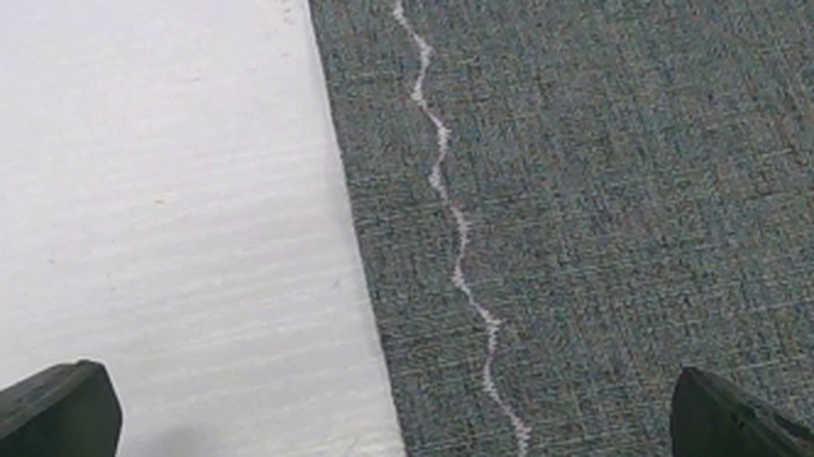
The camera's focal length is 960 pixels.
In this image, the stitched placemat at (661, 116) sits on the gripper's right.
The forward distance from the fingertips along the gripper's axis to the stitched placemat at (661, 116) is 7.5 centimeters.
